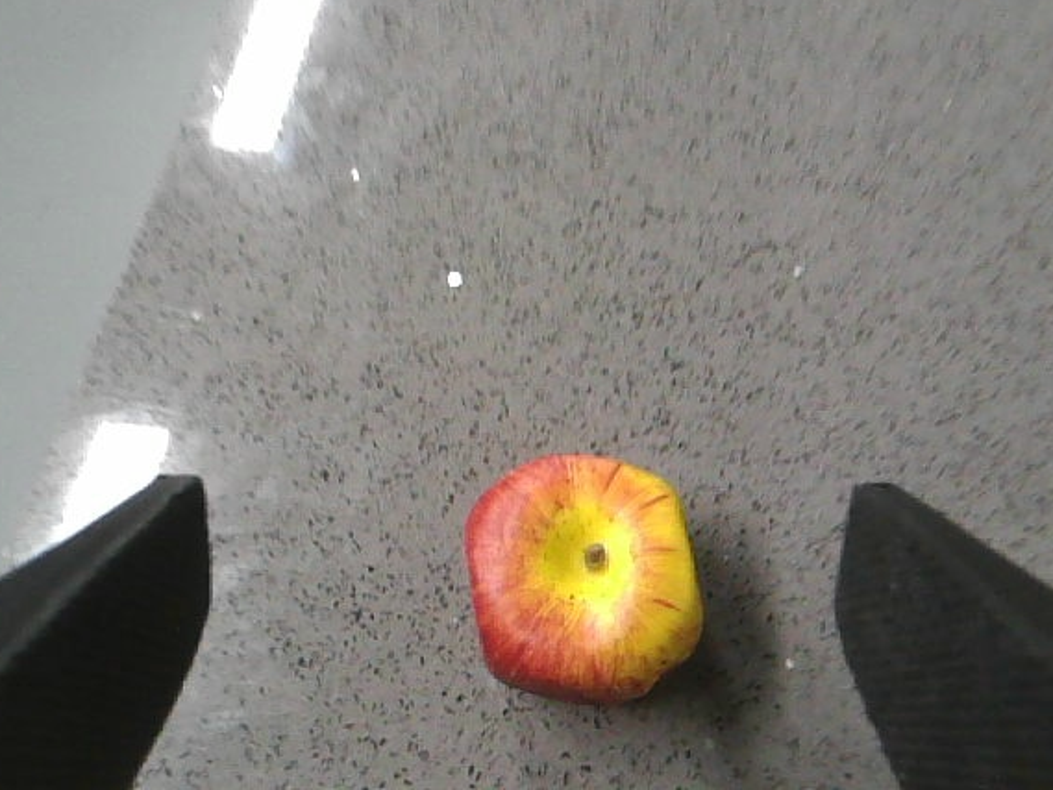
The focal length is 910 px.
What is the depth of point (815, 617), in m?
0.298
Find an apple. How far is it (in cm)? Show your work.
Pixel: (578, 548)
Endpoints: (558, 455), (607, 702)
Size in the image = sqrt((607 - 558)^2 + (702 - 455)^2) = 252 px
Actual size ≈ 6.5 cm
Distance = focal length * actual size / size in the image = 910 * 6.5 / 252 = 23.5 cm
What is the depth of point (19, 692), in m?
0.076
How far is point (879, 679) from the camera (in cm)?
10.4
